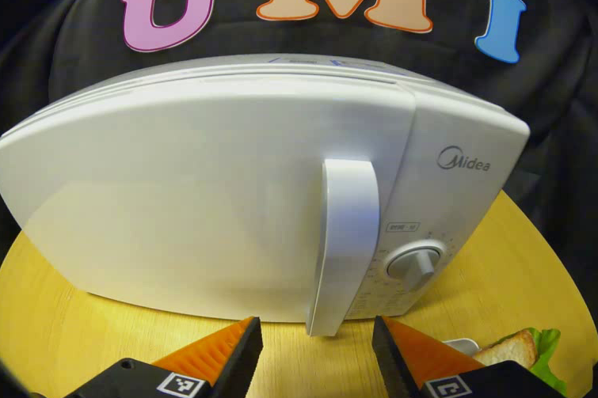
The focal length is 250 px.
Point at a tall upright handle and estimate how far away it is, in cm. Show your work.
Position in the image: (345, 244)
Endpoints: (322, 246), (374, 251)
Apparent span = √((374 - 322)² + (251 - 246)²) = 52 px
Physical span ≈ 2.0 cm
Distance from the camera = focal length × physical span / apparent span = 250 × 2.0 / 52 = 9.6 cm
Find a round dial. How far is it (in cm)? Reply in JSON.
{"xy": [415, 261], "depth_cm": 14.4}
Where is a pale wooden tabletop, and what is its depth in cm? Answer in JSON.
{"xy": [304, 394], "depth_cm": 18.0}
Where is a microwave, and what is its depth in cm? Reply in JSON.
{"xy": [225, 196], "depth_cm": 10.8}
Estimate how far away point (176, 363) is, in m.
0.079
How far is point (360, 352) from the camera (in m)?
0.219
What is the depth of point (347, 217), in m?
0.089
